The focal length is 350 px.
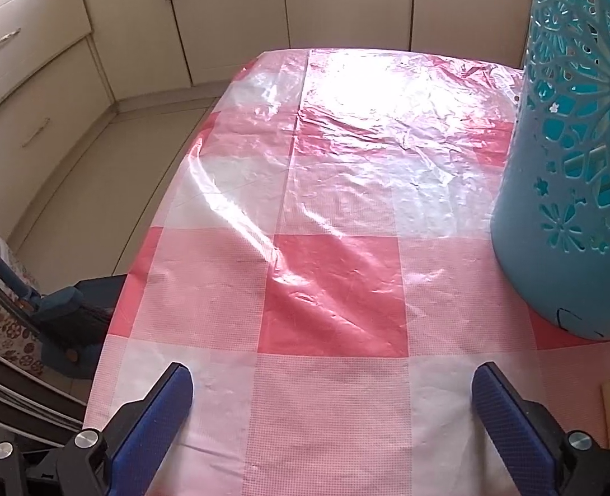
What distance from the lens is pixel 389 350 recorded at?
117mm

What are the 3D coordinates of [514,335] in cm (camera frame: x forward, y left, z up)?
(11.4, -8.2, -3.3)

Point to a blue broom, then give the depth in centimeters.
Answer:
(64, 309), 38.7 centimeters

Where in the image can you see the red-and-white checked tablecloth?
(332,293)

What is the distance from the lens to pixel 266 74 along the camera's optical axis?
0.26 meters

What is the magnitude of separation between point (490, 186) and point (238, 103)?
0.18 meters

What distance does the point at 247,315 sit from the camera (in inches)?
5.11

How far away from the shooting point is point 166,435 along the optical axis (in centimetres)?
8.8

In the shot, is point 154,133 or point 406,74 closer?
point 406,74

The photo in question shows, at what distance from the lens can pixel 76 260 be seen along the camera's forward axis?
0.76 meters

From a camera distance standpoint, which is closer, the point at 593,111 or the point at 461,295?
the point at 593,111

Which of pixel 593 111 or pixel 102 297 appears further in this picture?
pixel 102 297

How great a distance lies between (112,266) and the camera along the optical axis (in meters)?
0.73

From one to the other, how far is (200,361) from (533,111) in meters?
0.15

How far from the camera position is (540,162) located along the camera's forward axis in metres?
0.09

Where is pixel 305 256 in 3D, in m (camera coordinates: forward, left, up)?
(0.145, 0.000, -0.004)

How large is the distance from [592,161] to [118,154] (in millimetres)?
1229

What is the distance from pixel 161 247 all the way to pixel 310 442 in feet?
0.35

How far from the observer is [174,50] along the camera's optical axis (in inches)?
38.66
